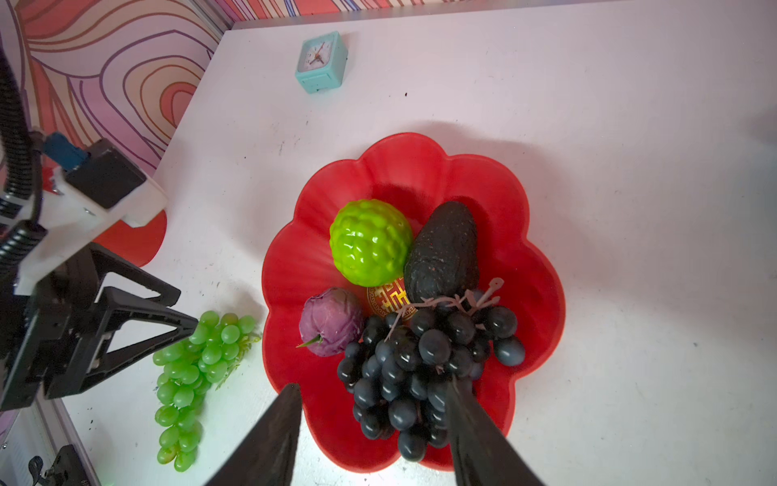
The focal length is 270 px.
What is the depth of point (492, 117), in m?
0.283
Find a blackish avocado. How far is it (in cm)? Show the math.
Pixel: (441, 265)
Opposite edges: (409, 253), (476, 249)
Span in pixels = √((476 − 409)² + (253 − 249)²) = 67 px
True span ≈ 5.3 cm
Depth = focal length × true span / span in pixels = 270 × 5.3 / 67 = 21.4 cm
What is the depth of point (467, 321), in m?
0.174
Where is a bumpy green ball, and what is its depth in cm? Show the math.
Pixel: (370, 231)
Opposite edges: (356, 284), (381, 201)
Span in pixels = √((381 − 356)² + (284 − 201)²) = 87 px
True span ≈ 7.4 cm
Depth = focal length × true span / span in pixels = 270 × 7.4 / 87 = 23.0 cm
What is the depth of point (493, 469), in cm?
6.0
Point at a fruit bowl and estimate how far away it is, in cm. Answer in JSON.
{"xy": [403, 173], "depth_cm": 27.2}
